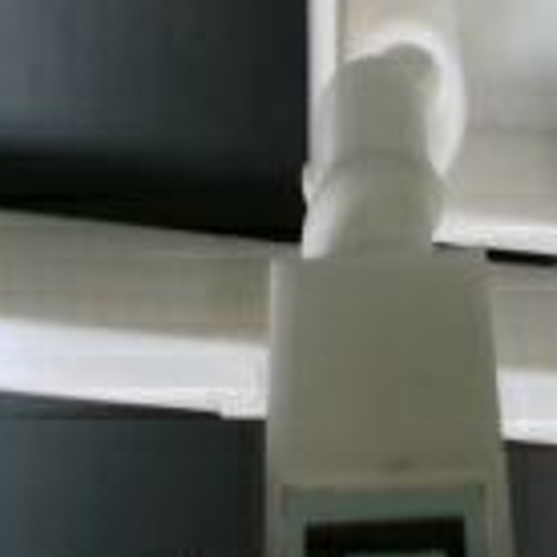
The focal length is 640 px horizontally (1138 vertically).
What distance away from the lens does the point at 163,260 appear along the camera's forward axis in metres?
0.231

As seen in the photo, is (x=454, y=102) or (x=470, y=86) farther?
(x=470, y=86)

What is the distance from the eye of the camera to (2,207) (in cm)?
24.3

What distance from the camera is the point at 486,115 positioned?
199 millimetres

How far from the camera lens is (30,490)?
0.312 meters

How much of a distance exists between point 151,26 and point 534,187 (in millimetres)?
125

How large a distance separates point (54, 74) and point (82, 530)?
0.491 feet

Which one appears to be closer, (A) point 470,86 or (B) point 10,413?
(A) point 470,86

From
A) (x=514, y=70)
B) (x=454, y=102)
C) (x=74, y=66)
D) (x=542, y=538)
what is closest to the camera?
(x=454, y=102)

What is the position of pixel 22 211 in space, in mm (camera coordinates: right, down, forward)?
(-92, -14, 243)

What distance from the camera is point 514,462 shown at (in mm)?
269

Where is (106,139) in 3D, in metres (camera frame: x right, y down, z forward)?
(-0.058, -0.027, 0.226)

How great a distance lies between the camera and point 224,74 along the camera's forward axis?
0.210 metres

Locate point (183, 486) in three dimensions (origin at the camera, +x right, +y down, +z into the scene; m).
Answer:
(-0.043, 0.054, 0.299)

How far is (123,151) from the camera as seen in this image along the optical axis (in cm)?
22.7

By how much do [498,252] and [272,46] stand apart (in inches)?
3.59

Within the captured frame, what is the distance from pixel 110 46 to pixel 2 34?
0.113 ft

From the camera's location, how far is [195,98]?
0.215m

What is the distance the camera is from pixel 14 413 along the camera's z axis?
29.0 cm

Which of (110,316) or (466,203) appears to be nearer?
(466,203)

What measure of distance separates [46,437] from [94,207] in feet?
0.285

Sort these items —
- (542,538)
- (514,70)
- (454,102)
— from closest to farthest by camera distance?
(454,102) → (514,70) → (542,538)

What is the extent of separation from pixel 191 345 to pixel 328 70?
78mm
